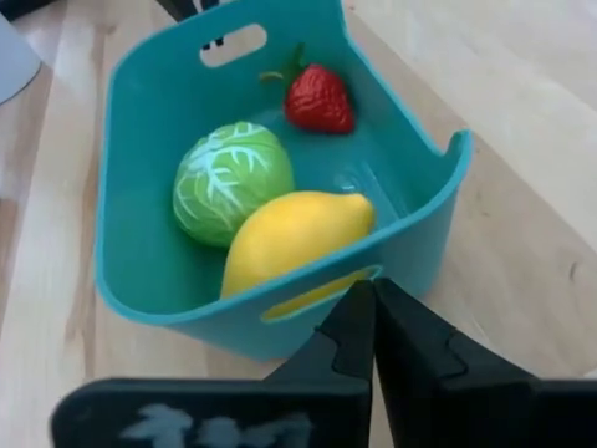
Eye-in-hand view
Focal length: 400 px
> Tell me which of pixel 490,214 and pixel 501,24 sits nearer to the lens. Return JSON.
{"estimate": "pixel 490,214"}
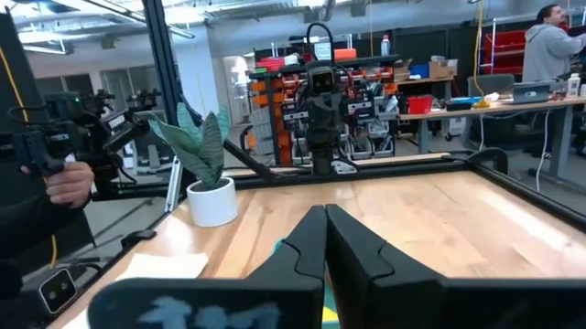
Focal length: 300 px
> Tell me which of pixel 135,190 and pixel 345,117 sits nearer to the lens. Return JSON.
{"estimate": "pixel 345,117"}
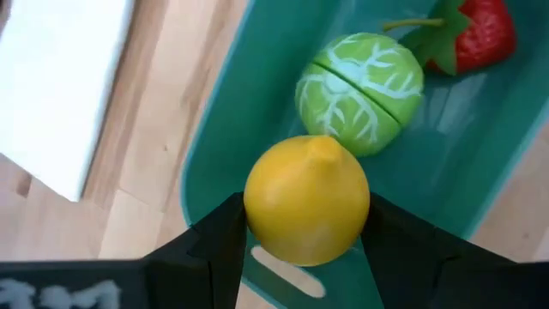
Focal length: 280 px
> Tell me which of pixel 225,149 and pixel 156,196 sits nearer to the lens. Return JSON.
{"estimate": "pixel 225,149"}
